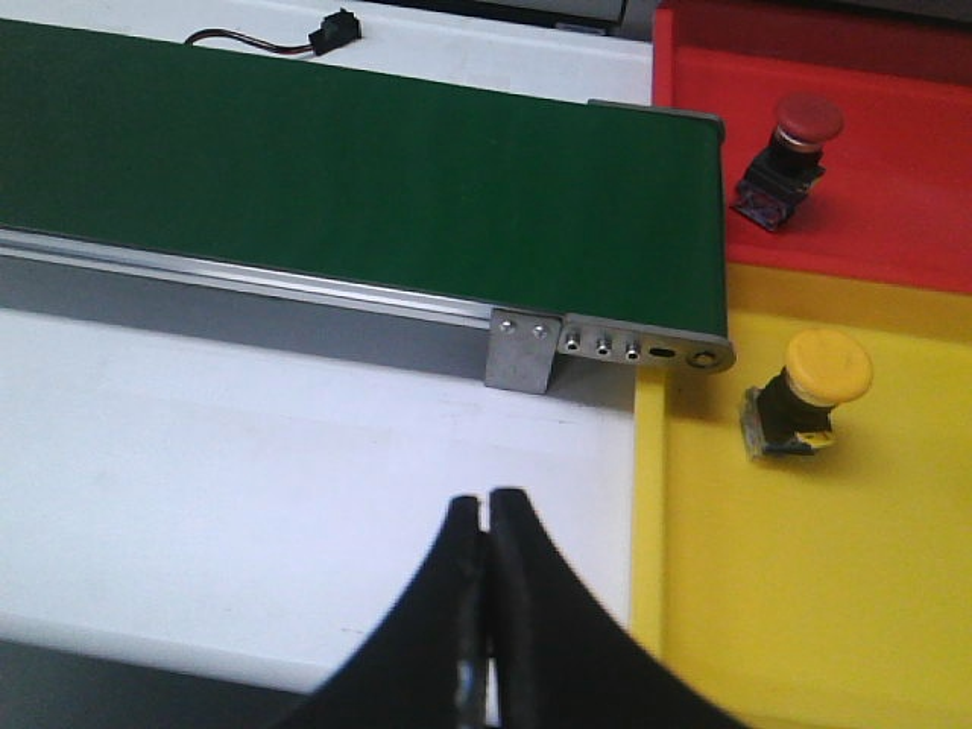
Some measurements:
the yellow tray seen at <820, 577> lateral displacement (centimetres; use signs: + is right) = 15.4
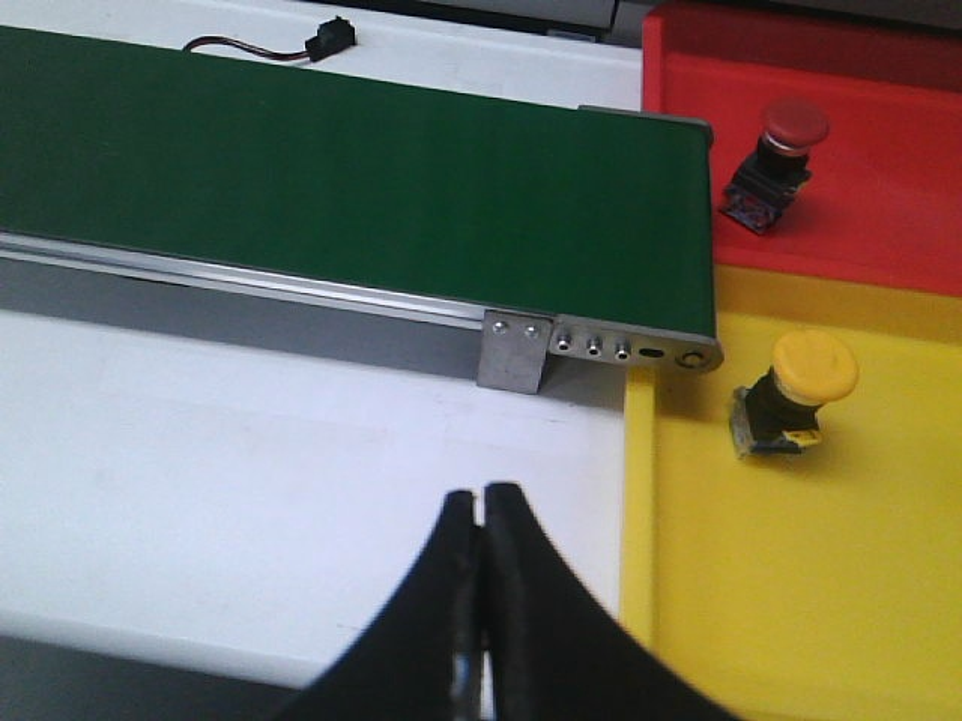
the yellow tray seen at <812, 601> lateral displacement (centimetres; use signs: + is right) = 15.2
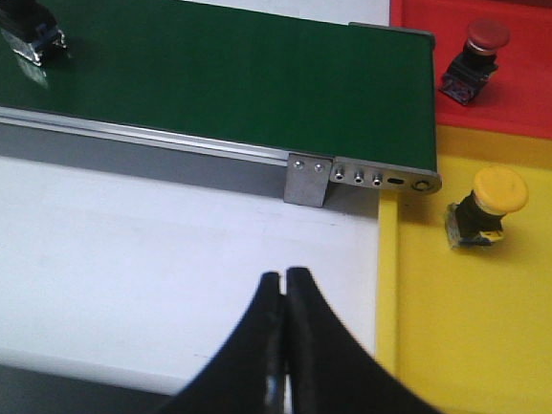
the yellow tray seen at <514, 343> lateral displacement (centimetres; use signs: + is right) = 16.4
